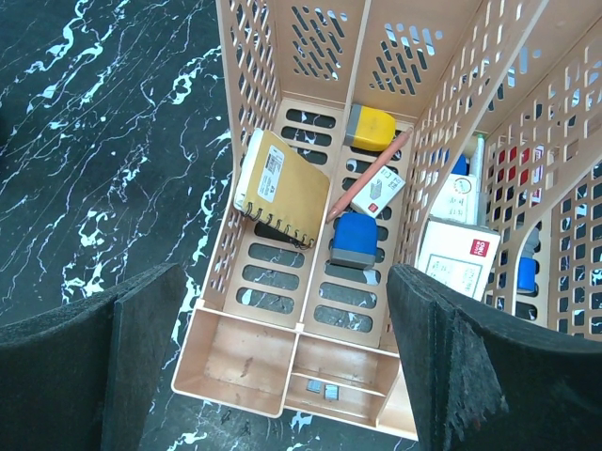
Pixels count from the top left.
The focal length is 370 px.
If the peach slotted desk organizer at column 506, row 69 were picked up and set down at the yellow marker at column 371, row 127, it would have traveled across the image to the left.
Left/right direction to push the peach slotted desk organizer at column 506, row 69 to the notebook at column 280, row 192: left.
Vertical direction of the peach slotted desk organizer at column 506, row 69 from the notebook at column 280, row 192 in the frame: up
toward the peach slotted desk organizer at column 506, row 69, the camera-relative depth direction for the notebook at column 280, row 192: closer
